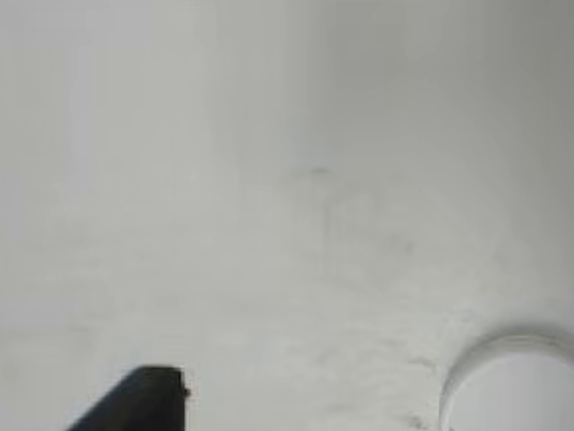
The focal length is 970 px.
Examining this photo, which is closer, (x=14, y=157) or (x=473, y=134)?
(x=473, y=134)

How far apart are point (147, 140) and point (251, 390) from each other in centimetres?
6.4

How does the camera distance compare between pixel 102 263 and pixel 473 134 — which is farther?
pixel 102 263

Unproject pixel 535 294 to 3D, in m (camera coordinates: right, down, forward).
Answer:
(0.056, 0.018, 0.216)

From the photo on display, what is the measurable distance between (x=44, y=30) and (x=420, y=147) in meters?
0.089

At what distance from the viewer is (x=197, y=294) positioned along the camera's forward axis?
23.4cm

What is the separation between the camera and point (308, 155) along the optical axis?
0.223m

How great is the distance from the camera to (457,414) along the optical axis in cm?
21.5

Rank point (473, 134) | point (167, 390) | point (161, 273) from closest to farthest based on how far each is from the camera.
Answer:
point (167, 390) < point (473, 134) < point (161, 273)

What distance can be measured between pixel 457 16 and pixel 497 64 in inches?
0.53

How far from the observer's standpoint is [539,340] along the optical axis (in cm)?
21.5

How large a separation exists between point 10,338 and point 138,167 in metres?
0.054

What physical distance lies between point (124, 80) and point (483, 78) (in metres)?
0.082

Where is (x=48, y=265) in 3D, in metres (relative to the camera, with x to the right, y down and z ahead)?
(-0.056, 0.012, 0.241)

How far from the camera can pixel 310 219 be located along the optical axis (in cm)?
22.5

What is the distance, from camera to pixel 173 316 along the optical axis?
0.236 m

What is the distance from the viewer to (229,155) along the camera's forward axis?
22.7 cm

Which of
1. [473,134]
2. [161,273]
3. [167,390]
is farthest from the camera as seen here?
[161,273]

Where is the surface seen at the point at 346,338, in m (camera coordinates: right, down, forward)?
(0.014, 0.029, 0.228)

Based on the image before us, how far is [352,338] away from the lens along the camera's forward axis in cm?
22.7

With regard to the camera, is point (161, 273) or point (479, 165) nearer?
point (479, 165)

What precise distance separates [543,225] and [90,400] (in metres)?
0.117

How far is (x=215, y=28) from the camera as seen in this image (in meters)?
0.222
